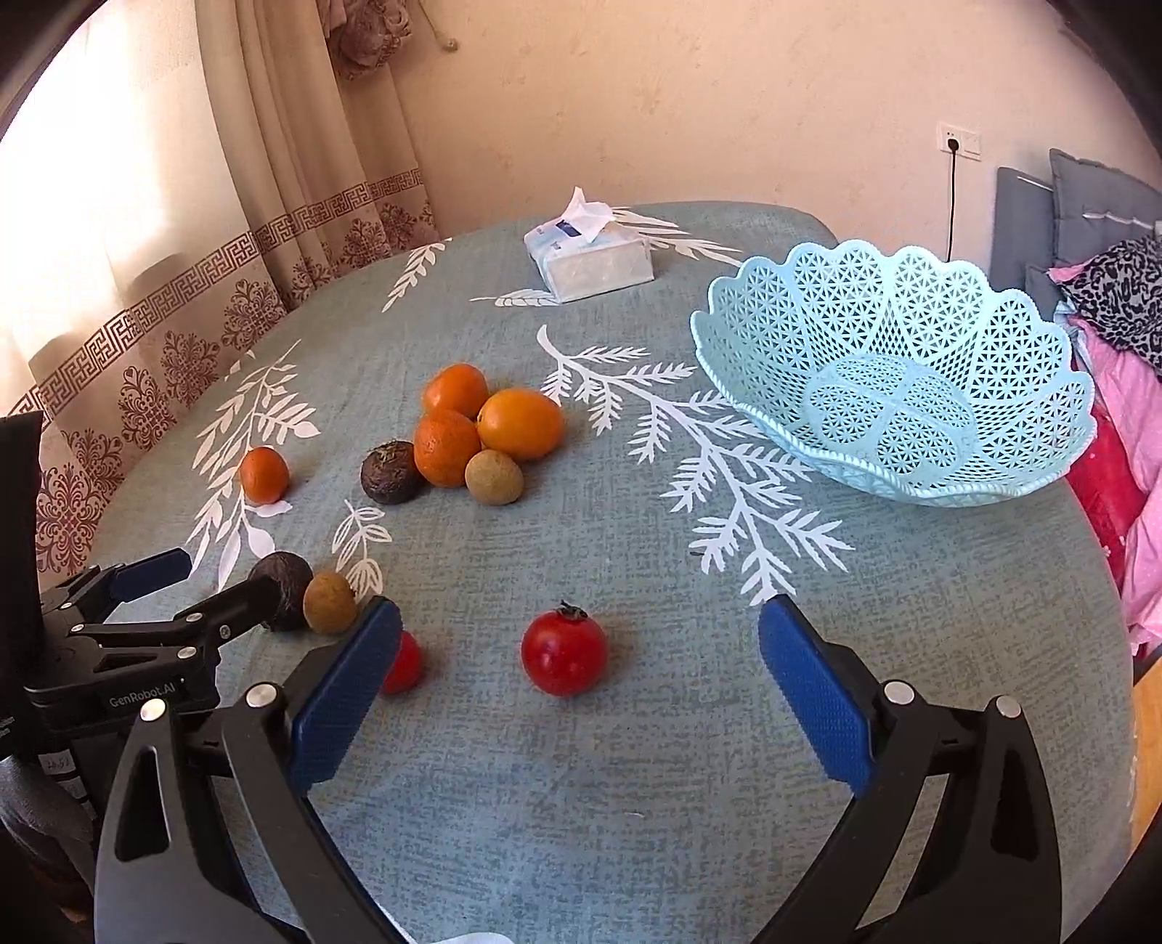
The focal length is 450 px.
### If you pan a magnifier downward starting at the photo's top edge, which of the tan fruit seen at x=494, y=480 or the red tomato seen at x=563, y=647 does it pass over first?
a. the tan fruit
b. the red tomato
a

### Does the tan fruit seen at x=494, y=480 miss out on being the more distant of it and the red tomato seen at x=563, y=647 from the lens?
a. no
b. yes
a

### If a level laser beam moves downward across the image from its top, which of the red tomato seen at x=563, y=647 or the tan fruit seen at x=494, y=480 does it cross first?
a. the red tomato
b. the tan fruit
b

